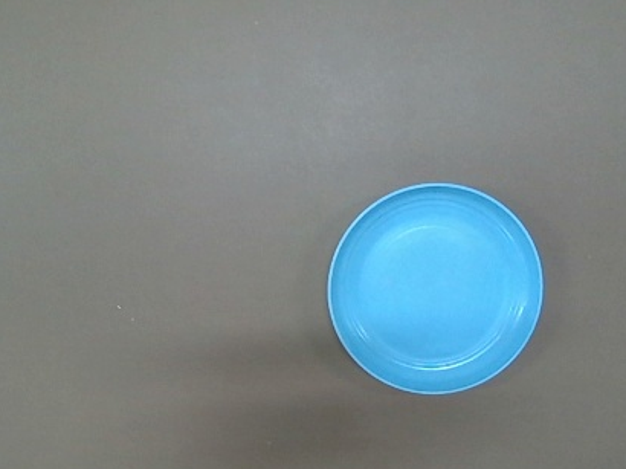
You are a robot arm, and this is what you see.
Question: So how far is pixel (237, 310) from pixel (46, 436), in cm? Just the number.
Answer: 24.0

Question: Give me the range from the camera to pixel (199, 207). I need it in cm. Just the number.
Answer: 57.5

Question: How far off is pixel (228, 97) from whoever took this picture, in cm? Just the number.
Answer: 56.8

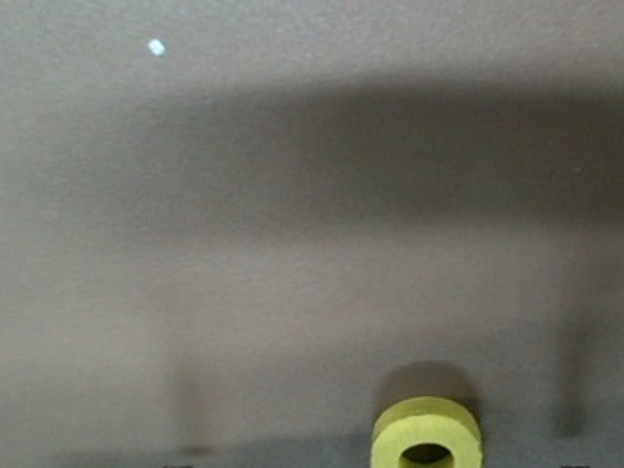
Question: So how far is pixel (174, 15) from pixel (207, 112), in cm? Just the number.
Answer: 1.9

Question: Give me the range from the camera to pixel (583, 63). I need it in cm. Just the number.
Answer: 12.8

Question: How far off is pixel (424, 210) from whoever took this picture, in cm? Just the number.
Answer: 14.0

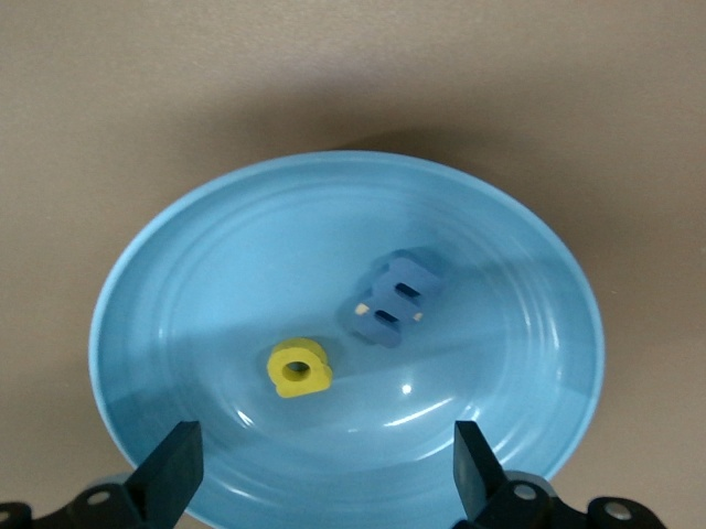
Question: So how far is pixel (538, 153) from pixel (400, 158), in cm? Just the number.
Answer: 6.0

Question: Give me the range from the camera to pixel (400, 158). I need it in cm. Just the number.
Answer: 12.9

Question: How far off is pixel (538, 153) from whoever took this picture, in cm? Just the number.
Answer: 15.5

